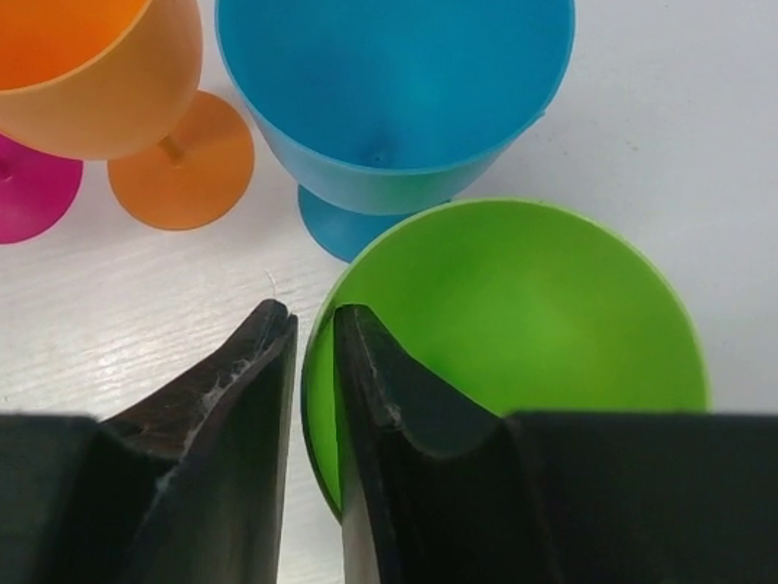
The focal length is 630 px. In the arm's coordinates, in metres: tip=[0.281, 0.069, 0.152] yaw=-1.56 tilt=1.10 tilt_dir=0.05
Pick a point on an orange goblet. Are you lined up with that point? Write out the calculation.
Orange goblet: at (22, 5)
Where the gripper would land if it went straight down: (312, 318)
Gap right in the picture ≈ -0.100 m
Gap up in the picture ≈ 0.106 m
Picture right, in the arm's axes = (cos(yaw), sin(yaw)) = (cos(-1.56), sin(-1.56)) = (0.011, -1.000)
Picture up, in the arm's axes = (-sin(yaw), cos(yaw)) = (1.000, 0.011)
Move = gap right × picture right + gap up × picture up = -0.100 × (0.011, -1.000) + 0.106 × (1.000, 0.011) = (0.105, 0.101) m
New position = tip + move = (0.281, 0.069) + (0.105, 0.101) = (0.386, 0.170) m
Distance to move = √(0.105² + 0.101²) = 0.146 m
Lined up (within 0.02 m)? 0.146 ≥ 0.02, so no
